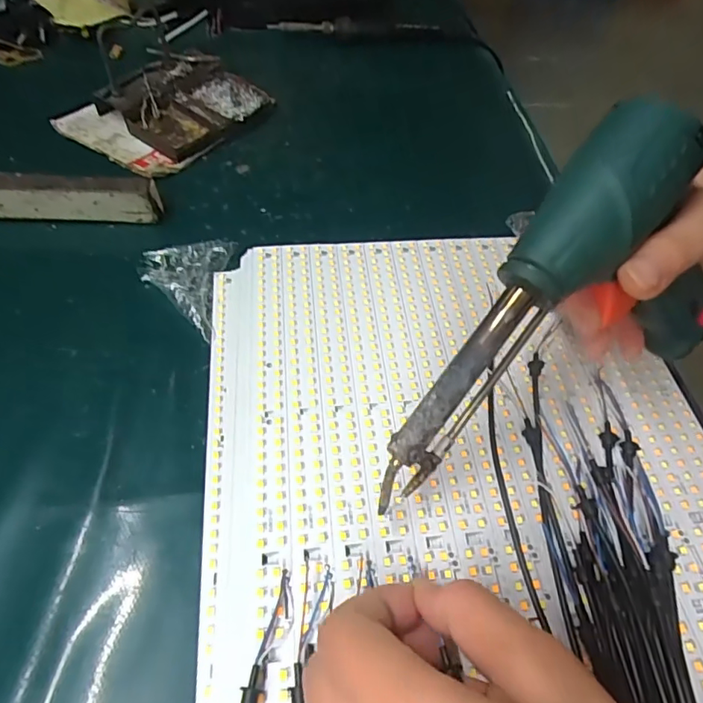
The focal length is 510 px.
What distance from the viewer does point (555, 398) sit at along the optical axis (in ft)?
0.895

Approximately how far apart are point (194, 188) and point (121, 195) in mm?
62

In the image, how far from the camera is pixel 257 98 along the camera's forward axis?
0.443m

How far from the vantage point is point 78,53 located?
19.96 inches

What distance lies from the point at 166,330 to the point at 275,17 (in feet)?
1.304

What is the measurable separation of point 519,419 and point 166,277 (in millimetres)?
236

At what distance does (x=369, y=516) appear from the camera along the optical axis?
231mm

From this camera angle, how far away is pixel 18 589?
0.740 ft

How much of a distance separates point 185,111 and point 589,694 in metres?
0.470

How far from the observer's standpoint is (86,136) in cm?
41.9

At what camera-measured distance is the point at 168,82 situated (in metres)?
0.437

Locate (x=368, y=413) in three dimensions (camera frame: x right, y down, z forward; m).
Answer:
(0.009, 0.032, 0.263)

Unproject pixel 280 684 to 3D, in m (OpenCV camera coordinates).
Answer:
(-0.027, 0.126, 0.192)

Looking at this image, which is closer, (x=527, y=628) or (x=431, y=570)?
(x=527, y=628)

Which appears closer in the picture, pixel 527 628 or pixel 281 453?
pixel 527 628

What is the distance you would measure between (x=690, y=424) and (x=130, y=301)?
33.4cm

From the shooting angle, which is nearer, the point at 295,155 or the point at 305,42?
the point at 295,155

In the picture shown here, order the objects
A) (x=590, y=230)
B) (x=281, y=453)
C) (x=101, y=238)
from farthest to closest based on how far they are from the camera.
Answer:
1. (x=101, y=238)
2. (x=281, y=453)
3. (x=590, y=230)

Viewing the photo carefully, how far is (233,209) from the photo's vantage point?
1.258ft

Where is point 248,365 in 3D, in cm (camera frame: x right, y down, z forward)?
(-5.7, 0.8, 28.2)

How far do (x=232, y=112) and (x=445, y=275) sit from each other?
0.830 feet

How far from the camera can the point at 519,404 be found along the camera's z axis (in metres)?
0.269

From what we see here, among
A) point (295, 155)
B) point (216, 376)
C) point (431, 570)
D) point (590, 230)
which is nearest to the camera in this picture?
point (590, 230)
